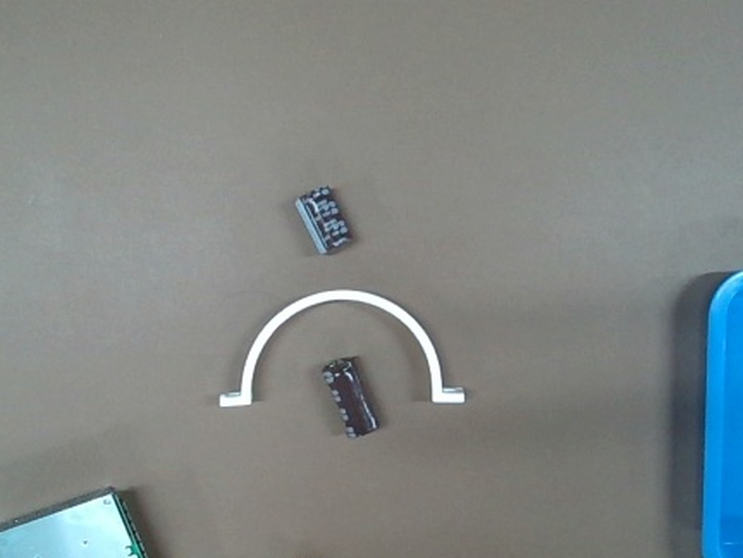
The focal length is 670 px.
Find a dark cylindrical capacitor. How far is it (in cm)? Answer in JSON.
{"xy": [350, 396], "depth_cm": 53.5}
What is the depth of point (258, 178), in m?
0.538
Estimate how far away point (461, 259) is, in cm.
54.7
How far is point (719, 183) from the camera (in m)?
0.538
